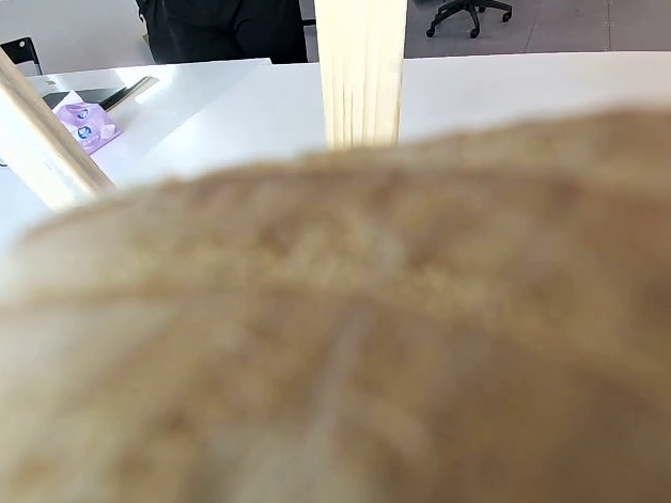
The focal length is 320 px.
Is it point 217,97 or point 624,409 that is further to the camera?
point 217,97

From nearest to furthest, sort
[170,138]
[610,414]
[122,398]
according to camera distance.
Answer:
[610,414], [122,398], [170,138]

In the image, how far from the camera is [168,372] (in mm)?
88

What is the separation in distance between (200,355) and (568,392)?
9.1 cm

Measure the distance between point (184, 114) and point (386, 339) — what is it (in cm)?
57.3

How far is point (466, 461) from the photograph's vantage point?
0.07m

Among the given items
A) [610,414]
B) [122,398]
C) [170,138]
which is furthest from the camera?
[170,138]

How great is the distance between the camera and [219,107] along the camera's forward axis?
536mm

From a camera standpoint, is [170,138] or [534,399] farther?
[170,138]

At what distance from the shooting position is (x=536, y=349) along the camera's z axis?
2.97 inches

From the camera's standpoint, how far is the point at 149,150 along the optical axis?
483 mm

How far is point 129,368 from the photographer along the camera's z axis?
0.301 feet

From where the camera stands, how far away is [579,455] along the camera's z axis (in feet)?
0.19

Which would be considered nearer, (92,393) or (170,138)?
(92,393)

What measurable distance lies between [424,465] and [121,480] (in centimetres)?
6.7

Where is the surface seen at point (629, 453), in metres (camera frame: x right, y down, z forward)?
(0.055, 0.038, 0.055)

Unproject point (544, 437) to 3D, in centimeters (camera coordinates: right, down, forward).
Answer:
(4.2, 3.7, 6.1)

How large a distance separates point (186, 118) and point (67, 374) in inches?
20.66

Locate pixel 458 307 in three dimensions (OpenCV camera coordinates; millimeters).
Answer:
(35, 16, 89)

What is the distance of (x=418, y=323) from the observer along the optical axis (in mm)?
86

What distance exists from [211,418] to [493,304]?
0.08 m

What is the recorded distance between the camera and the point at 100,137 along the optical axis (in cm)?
52.6
